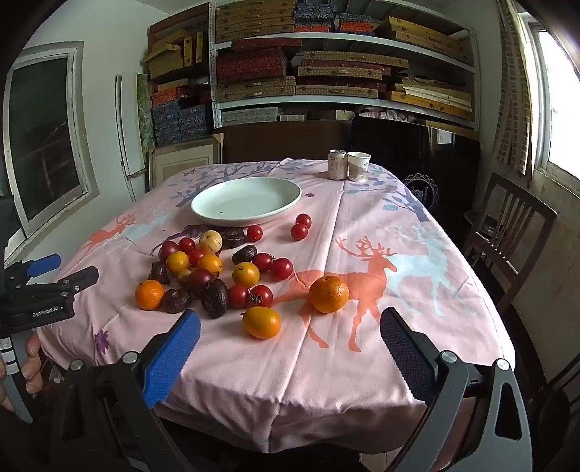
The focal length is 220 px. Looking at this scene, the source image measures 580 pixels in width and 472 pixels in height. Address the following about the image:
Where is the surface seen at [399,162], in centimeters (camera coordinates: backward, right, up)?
(-122.4, 68.0, 53.6)

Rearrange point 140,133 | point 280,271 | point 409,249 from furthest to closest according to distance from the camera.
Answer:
point 140,133
point 409,249
point 280,271

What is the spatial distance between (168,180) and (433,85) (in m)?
1.764

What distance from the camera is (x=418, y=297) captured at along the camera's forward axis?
0.264 m

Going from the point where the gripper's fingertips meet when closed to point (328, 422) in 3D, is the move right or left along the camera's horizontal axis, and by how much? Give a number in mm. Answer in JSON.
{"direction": "right", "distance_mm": 31}

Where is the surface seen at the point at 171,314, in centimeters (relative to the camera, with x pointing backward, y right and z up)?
(-25.2, -15.7, -8.7)

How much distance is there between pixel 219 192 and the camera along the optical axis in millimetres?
560

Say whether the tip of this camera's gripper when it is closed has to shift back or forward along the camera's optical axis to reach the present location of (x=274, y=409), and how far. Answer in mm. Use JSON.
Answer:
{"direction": "forward", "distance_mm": 31}

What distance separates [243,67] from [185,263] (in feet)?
4.397

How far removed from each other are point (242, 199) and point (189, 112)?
4.526 ft

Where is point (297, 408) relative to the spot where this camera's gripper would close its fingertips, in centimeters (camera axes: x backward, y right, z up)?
(-2.9, 0.4, -10.3)

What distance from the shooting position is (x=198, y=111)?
4.403ft

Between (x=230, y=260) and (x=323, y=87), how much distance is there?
1.331 metres

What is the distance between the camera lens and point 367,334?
0.224m

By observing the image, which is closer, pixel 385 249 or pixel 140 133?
pixel 385 249

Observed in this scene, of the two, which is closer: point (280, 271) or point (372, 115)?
point (280, 271)

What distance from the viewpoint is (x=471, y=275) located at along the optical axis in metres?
0.276

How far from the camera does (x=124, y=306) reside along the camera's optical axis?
25.0 cm

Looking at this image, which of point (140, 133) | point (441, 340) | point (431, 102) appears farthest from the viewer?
point (140, 133)

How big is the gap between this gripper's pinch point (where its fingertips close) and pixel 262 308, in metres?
0.111

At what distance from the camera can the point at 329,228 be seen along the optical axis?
422mm

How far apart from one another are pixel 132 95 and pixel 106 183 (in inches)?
28.22

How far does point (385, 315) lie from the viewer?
10.4 centimetres

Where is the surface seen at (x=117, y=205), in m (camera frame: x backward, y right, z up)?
(-1.231, -1.260, 0.306)

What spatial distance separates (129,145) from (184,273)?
1.628 meters

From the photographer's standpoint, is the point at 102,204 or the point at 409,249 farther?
the point at 102,204

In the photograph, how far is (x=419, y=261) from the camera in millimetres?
325
